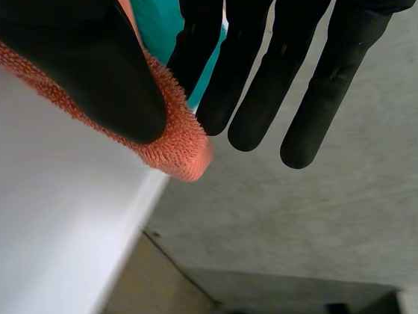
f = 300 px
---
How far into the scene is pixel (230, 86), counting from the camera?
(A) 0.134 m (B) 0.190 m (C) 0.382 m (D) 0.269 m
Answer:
(A) 0.134 m
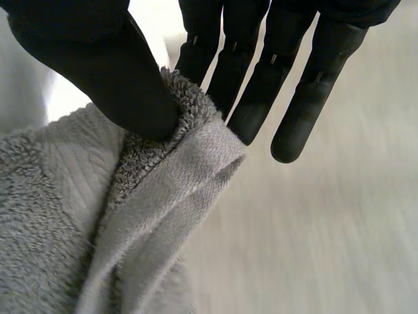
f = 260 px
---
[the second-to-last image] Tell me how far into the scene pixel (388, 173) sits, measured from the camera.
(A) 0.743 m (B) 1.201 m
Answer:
(A) 0.743 m
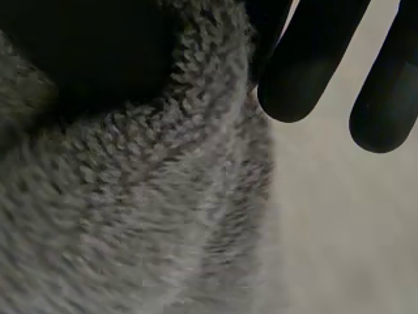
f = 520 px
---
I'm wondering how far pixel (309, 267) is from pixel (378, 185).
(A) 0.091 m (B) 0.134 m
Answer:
(B) 0.134 m
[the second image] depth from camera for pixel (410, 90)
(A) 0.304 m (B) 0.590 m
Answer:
(B) 0.590 m
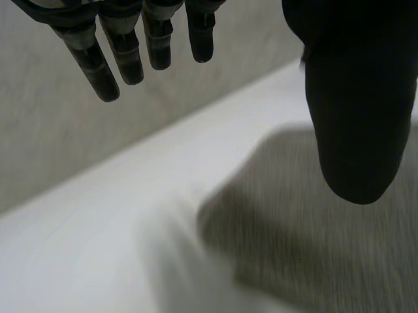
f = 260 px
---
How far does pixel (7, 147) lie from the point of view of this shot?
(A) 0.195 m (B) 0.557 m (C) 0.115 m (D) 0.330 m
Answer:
(B) 0.557 m
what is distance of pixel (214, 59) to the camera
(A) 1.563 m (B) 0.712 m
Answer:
(B) 0.712 m
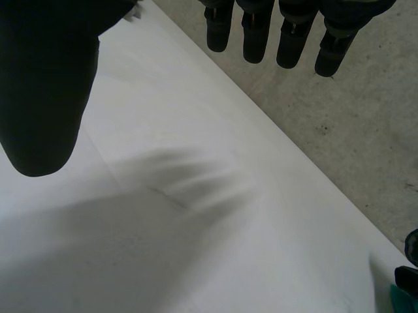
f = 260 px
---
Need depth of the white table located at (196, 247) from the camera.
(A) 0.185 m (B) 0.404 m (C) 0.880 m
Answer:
(A) 0.185 m
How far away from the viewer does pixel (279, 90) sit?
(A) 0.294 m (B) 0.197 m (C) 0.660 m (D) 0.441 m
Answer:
(C) 0.660 m
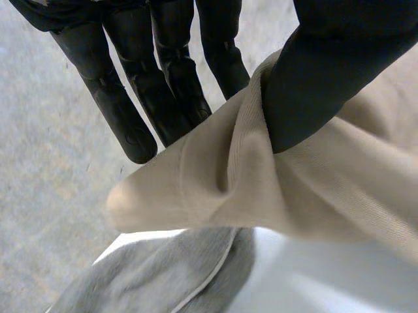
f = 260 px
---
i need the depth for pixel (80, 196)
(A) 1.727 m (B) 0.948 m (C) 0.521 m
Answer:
(C) 0.521 m
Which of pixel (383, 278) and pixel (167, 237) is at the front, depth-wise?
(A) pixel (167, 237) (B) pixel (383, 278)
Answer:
(B) pixel (383, 278)
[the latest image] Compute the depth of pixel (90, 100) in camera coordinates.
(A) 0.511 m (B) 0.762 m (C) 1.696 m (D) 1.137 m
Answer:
(A) 0.511 m
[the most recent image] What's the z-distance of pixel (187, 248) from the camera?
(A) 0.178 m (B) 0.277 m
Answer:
(B) 0.277 m
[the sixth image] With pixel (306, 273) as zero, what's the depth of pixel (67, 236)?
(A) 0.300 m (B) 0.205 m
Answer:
(A) 0.300 m
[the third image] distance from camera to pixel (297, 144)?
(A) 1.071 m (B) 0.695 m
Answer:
(B) 0.695 m
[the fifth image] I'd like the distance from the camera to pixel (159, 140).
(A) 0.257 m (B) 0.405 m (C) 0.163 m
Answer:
(A) 0.257 m
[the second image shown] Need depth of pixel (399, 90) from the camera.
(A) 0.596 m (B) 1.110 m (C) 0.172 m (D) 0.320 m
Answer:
(A) 0.596 m
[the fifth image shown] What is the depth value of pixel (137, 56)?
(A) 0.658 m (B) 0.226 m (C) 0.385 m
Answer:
(C) 0.385 m
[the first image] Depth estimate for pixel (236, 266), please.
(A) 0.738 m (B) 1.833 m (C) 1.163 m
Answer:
(C) 1.163 m
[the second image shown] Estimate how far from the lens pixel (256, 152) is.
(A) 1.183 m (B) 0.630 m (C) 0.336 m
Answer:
(B) 0.630 m
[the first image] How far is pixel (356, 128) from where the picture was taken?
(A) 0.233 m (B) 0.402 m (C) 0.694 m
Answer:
(C) 0.694 m
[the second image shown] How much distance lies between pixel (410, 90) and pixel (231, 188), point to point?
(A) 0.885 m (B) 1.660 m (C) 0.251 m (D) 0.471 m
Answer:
(D) 0.471 m
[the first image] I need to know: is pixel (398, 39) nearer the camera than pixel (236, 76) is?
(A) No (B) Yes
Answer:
(A) No
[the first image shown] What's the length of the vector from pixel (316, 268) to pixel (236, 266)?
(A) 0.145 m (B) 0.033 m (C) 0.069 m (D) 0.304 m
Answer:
(D) 0.304 m
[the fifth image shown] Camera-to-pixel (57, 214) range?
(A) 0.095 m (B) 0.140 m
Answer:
(B) 0.140 m
